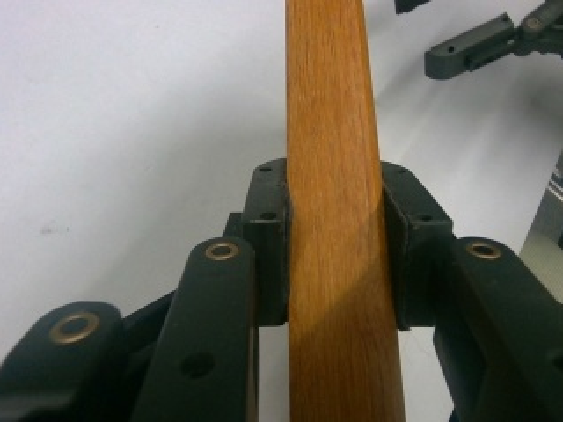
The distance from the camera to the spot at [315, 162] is 10.0 cm.
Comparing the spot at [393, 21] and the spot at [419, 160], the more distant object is the spot at [393, 21].
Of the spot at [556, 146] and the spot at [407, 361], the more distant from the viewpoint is the spot at [556, 146].
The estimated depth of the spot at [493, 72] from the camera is 29.2 cm.
